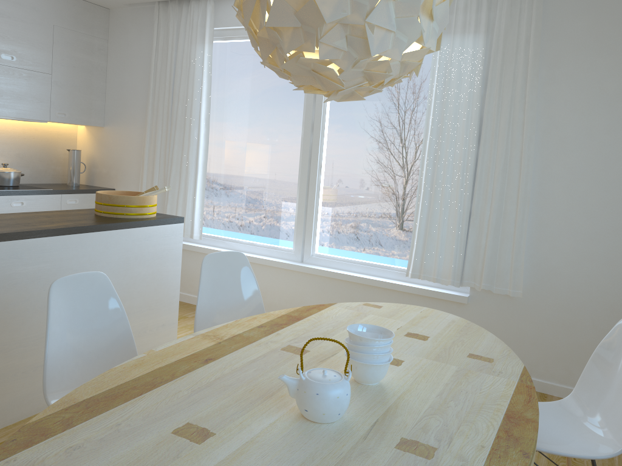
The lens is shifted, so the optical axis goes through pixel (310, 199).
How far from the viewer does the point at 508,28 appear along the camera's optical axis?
137 inches

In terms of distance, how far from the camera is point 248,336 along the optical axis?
200 centimetres

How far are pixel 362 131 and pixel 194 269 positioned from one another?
1.98 meters

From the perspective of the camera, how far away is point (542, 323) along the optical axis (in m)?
3.50

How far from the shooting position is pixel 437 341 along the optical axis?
6.92 ft

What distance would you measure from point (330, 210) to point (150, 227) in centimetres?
152

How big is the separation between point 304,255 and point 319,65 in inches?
121

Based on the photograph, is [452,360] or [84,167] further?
[84,167]

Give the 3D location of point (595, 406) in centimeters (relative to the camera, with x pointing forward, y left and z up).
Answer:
(208, -110, -81)

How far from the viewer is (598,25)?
329cm

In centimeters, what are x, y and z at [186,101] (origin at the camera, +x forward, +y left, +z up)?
(476, 110, 86)

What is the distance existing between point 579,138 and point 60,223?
311 centimetres

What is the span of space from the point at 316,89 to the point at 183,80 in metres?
3.39

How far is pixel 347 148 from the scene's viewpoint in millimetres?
4214

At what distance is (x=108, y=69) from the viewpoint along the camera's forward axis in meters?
5.31

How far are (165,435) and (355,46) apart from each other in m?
1.07

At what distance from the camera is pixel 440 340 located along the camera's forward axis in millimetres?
2128

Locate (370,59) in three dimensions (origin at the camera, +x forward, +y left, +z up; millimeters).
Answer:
(1419, -158, 370)

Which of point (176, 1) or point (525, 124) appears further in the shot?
point (176, 1)

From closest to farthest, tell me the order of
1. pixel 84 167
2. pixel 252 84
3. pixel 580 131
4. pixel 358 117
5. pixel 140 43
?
1. pixel 580 131
2. pixel 358 117
3. pixel 252 84
4. pixel 140 43
5. pixel 84 167

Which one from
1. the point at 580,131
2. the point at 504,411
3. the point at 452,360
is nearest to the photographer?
the point at 504,411

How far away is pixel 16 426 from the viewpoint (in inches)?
102

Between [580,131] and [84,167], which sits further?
[84,167]
